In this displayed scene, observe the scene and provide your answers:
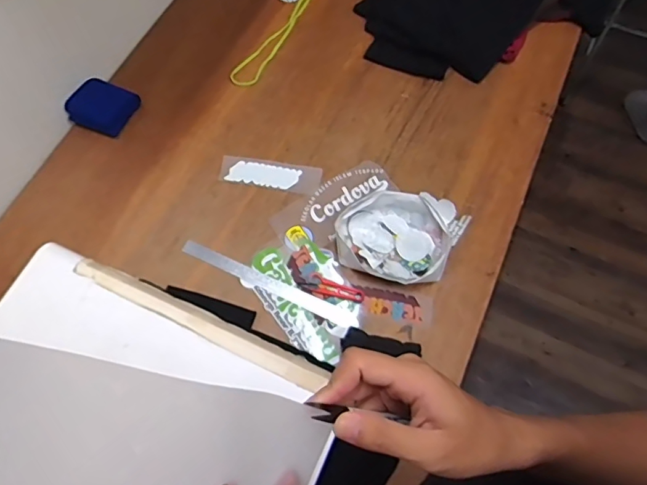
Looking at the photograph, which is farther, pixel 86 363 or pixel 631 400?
pixel 631 400

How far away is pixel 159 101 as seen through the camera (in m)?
1.05

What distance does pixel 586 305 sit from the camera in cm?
168.2

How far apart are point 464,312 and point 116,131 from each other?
765 millimetres

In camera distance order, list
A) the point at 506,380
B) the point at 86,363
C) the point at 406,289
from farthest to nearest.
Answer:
the point at 506,380 > the point at 406,289 > the point at 86,363

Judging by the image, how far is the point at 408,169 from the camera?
0.98 meters

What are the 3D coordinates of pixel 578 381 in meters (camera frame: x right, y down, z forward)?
(0.802, 0.438, 1.586)

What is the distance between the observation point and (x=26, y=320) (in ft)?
2.19

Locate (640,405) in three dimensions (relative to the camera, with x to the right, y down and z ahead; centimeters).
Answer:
(99.2, 50.9, 158.8)

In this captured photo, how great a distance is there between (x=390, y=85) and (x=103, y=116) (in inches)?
23.89

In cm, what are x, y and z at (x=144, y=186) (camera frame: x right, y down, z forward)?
(-35.9, -11.2, 97.9)

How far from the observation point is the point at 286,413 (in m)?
0.29

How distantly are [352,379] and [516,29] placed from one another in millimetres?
1044

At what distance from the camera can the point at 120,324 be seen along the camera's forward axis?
67.1 cm

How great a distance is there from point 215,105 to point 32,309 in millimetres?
560

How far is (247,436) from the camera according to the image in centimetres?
28.3

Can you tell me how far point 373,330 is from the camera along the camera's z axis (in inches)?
33.62

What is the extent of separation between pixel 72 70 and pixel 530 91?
37.54 inches

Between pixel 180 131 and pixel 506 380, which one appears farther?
pixel 506 380

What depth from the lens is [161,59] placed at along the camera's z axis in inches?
42.78

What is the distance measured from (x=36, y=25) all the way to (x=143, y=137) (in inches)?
10.97

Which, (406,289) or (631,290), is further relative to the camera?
(631,290)

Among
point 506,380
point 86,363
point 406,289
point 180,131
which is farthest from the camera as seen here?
point 506,380
